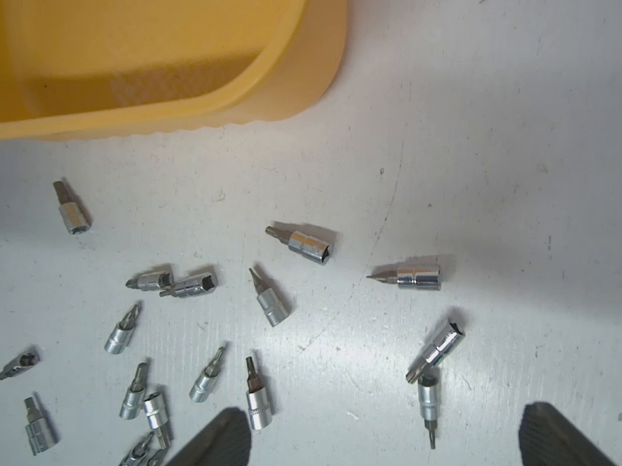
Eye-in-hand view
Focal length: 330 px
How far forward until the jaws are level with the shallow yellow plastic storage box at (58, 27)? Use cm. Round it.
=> Looks like 17cm.
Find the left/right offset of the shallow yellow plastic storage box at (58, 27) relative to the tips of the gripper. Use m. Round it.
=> I'd say 0.19m to the left.
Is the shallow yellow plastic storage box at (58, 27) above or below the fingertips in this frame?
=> In the frame, the shallow yellow plastic storage box at (58, 27) is above the fingertips.
